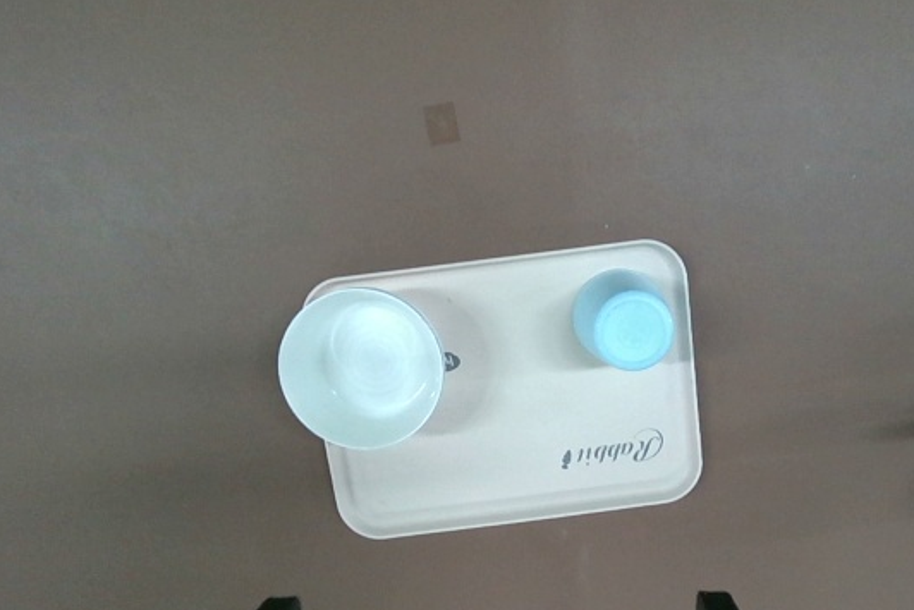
1. Quick one: is the white cup @ column 361, row 356 under 26 cm wide? (Y/N)
Y
2. If I'm looking through this camera, how far away is the white cup @ column 361, row 356 in centimetres? Use a full sentence.
In camera coordinates, the white cup @ column 361, row 356 has a depth of 51.8 cm.
